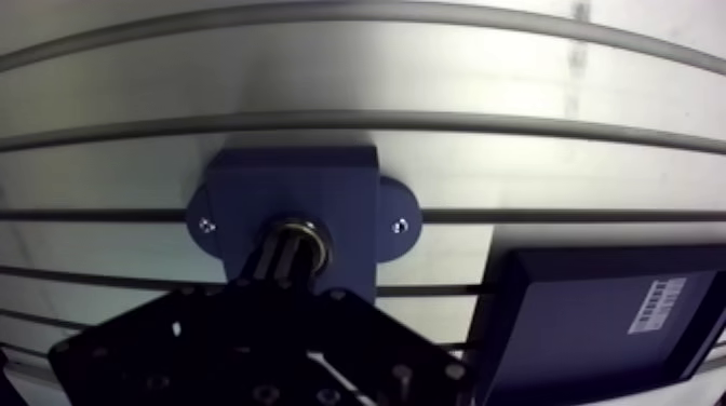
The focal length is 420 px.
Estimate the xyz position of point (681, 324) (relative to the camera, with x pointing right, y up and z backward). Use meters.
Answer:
(0.261, -0.089, -0.251)

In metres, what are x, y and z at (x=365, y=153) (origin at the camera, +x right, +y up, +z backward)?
(0.003, 0.027, -0.182)

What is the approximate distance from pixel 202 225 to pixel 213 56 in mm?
84

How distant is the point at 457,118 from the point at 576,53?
6.8 centimetres

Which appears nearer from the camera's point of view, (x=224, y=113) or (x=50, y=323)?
(x=224, y=113)

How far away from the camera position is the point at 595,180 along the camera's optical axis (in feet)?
0.647

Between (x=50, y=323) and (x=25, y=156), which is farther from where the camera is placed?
(x=50, y=323)

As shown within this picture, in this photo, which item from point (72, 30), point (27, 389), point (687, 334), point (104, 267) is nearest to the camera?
point (72, 30)

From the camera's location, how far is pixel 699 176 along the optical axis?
7.64 inches

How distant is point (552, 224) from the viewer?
21.2 centimetres

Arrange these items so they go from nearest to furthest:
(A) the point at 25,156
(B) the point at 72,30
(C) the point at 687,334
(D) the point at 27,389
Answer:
(B) the point at 72,30
(A) the point at 25,156
(C) the point at 687,334
(D) the point at 27,389

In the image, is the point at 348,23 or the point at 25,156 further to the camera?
the point at 25,156

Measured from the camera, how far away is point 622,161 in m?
0.191

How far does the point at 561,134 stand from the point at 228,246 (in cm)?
17.3

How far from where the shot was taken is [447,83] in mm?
175

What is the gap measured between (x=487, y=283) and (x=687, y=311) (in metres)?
0.188

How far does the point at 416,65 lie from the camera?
0.171m

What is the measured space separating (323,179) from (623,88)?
157 millimetres

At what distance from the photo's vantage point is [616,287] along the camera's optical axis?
0.751 feet

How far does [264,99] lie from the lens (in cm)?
17.8

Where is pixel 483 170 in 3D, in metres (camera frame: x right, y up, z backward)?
(0.061, 0.022, -0.196)

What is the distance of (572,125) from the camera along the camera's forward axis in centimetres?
18.7

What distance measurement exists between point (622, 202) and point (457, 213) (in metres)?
0.101
